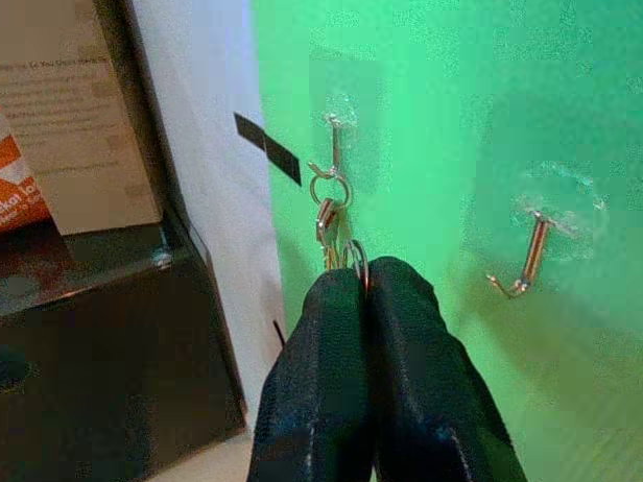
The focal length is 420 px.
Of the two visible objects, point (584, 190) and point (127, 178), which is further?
point (127, 178)

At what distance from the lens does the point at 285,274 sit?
1.054 ft

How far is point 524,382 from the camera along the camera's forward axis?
0.127m

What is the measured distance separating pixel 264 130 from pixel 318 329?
0.215m

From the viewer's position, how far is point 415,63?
4.92 inches

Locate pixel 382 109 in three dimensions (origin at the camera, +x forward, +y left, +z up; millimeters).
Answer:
(147, -21, 46)

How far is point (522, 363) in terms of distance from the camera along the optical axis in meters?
0.125

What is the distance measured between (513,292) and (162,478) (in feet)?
3.155

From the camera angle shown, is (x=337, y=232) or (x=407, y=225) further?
(x=337, y=232)

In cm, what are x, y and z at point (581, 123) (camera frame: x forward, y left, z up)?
(8.8, -5.5, 2.5)

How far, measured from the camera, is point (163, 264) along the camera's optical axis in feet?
2.028

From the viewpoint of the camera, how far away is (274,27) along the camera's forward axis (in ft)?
0.667

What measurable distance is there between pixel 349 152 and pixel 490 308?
0.084 meters

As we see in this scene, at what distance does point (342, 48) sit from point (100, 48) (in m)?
0.494

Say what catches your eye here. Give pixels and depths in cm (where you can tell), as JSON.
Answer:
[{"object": "empty hook", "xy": [529, 256], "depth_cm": 11.0}, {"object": "ring", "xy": [356, 254]}]

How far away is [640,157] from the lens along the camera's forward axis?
81 millimetres

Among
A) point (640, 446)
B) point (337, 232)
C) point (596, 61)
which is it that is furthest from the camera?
point (337, 232)

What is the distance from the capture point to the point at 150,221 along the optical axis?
690 mm
